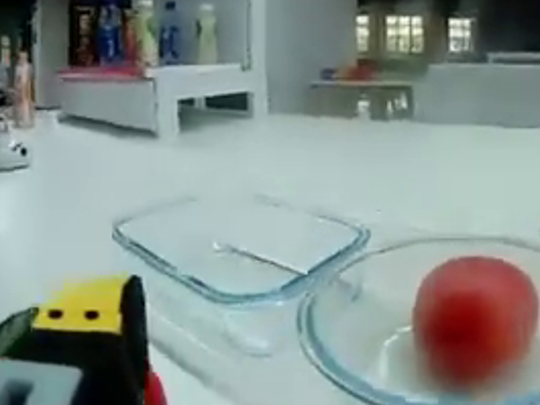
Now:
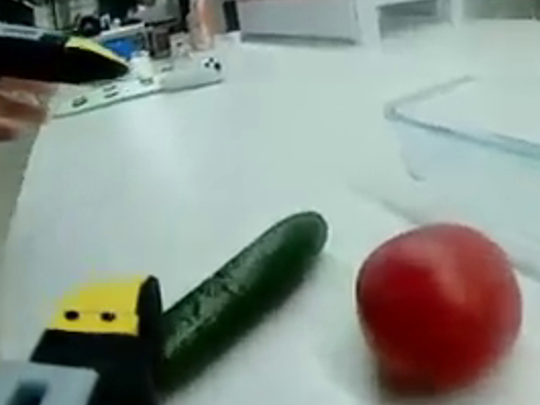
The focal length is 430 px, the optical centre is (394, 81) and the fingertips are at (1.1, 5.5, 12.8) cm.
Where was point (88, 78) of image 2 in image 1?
out of view
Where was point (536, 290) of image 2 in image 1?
[201, 396]
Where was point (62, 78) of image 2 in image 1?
out of view
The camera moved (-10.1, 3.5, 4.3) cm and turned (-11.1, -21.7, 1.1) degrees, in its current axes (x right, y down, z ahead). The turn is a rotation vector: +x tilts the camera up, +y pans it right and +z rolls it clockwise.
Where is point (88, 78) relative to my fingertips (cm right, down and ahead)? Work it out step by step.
Match in image 1: out of view, so can't triangulate
Estimated depth ≈ 22.7 cm
Right of the camera ≈ -19.9 cm
Down from the camera ≈ -0.2 cm
Offset = (right, down, depth) − fingertips = (-19.9, -0.2, 22.7) − (1.1, 5.5, 12.8) = (-21.0, -5.7, 9.9) cm
Is that point where the fingertips would close? no
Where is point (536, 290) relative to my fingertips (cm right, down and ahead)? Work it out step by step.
Match in image 1: (201, 396)
Lens distortion: too large to triangulate
Estimated depth ≈ 19.3 cm
Right of the camera ≈ 7.3 cm
Down from the camera ≈ 10.7 cm
Offset = (right, down, depth) − fingertips = (7.3, 10.7, 19.3) − (1.1, 5.5, 12.8) = (6.2, 5.2, 6.5) cm
Is that point where the fingertips would close? no
